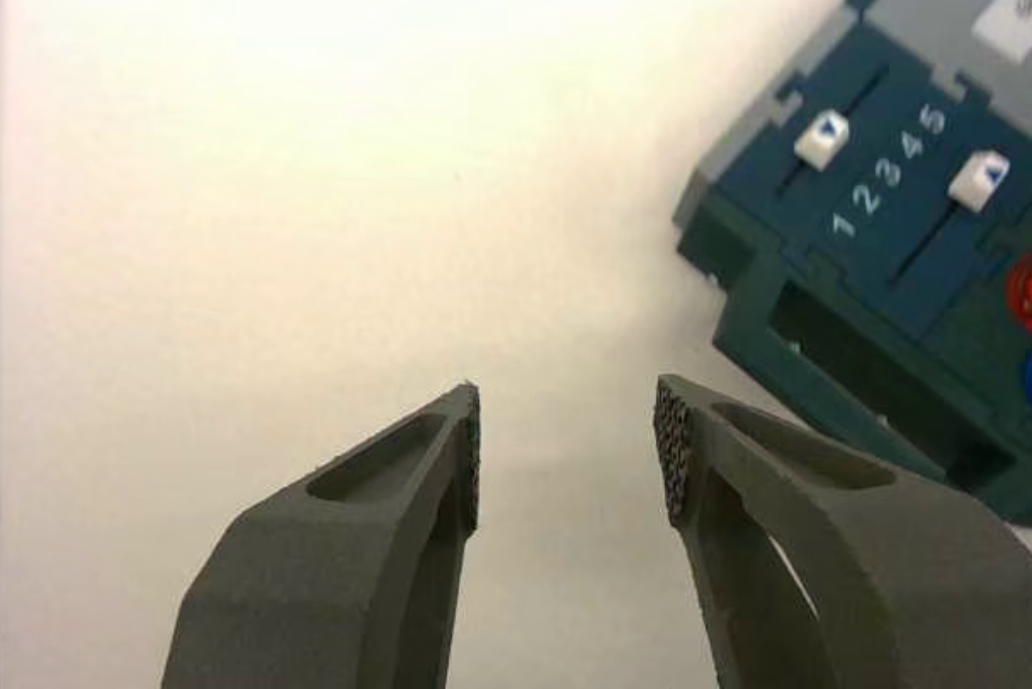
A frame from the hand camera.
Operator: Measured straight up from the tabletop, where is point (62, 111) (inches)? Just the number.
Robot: 0.0
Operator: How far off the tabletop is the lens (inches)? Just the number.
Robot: 15.1
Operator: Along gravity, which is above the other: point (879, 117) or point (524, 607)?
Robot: point (879, 117)
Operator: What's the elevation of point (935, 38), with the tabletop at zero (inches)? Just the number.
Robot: 3.5
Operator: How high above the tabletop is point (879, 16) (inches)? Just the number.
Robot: 3.5
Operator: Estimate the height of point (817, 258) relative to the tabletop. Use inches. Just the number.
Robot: 3.5
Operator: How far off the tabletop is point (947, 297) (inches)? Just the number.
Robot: 3.5
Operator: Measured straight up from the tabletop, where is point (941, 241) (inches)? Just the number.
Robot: 3.5
